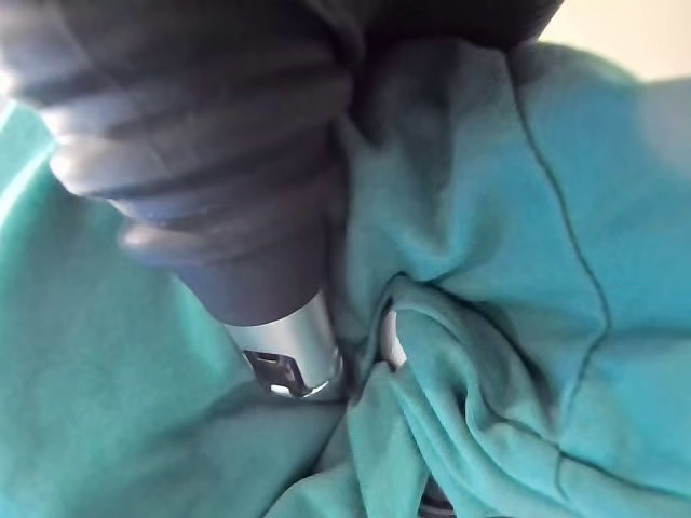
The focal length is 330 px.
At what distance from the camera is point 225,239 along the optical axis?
7.8 centimetres

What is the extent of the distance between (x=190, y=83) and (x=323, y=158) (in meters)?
0.035

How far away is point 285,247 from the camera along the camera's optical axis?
81 mm

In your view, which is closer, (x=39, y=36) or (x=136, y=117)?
(x=39, y=36)

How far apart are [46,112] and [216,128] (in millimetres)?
31

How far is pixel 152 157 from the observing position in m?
0.081

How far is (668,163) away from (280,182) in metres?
0.096

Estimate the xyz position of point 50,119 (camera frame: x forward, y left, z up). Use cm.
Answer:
(6.3, 5.5, 2.9)

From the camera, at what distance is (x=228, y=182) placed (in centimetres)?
7.2

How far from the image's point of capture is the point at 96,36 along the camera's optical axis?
64mm

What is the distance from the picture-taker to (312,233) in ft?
0.275

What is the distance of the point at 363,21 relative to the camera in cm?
6.5

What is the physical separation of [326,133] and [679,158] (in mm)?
88

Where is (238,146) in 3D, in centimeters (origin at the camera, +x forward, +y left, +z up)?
(7.3, 2.1, 2.8)

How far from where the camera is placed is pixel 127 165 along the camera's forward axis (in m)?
0.073

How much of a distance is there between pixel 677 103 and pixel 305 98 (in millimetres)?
94

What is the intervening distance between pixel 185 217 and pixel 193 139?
22 mm

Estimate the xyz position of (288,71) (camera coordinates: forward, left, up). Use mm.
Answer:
(64, 9, 39)

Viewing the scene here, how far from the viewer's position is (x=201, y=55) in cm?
7.3

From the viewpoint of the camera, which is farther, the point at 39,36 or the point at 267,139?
the point at 267,139
